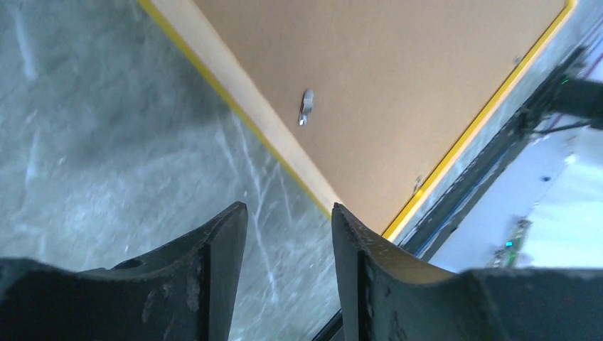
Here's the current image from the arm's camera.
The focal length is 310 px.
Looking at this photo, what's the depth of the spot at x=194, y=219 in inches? ~7.7 in
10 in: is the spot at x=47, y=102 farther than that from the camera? no
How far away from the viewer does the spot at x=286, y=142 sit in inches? ~7.7 in
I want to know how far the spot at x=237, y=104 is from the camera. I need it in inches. ~6.5 in
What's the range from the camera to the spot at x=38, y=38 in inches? ~4.7 in
